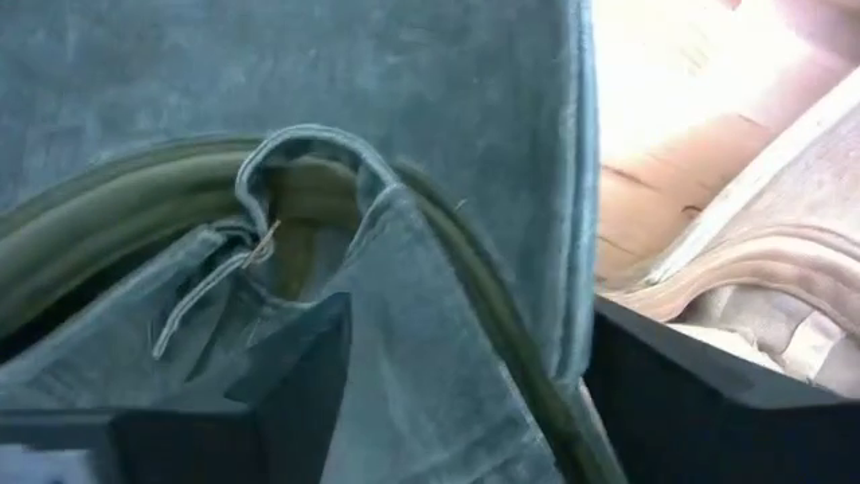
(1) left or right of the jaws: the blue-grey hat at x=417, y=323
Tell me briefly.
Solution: Pretty sure it's left.
